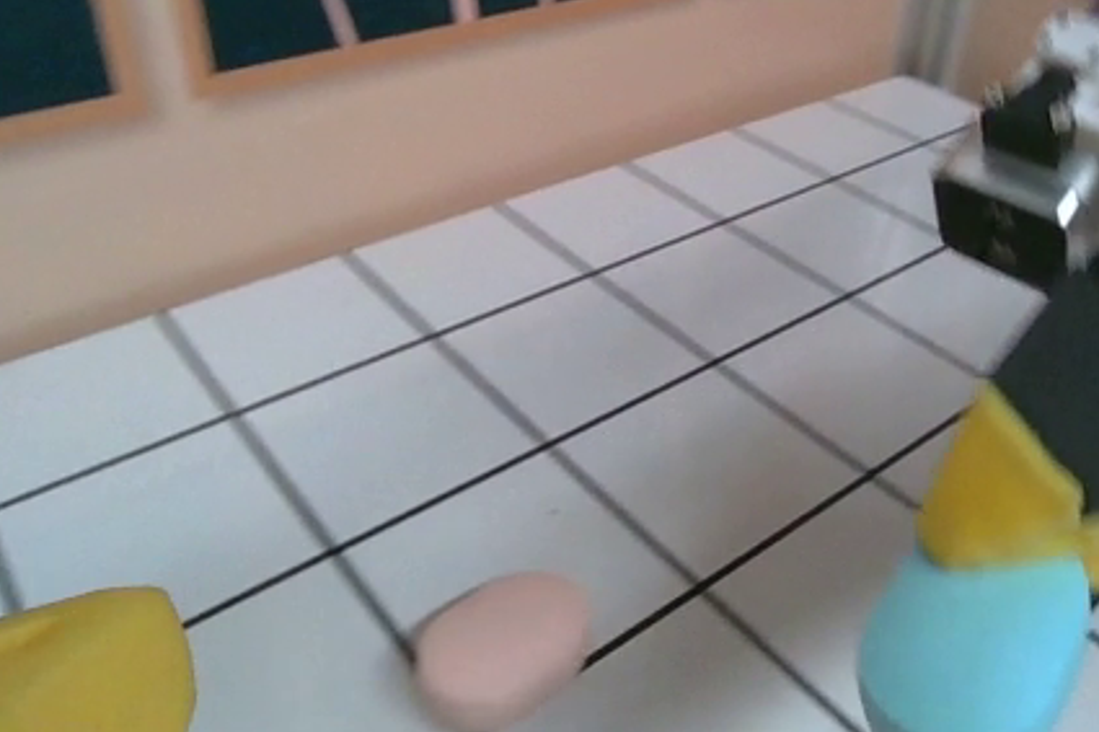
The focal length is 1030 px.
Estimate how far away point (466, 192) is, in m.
0.629
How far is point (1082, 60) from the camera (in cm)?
26.7
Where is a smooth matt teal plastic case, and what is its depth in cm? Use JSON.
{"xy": [976, 655], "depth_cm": 20.3}
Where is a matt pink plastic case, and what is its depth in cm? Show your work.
Location: (500, 650)
Endpoints: (420, 698), (586, 603)
Apparent span = √((586 - 420)² + (698 - 603)²) = 191 px
True span ≈ 6.1 cm
Distance = focal length · true span / apparent span = 1030 · 6.1 / 191 = 32.9 cm
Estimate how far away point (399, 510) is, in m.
0.412
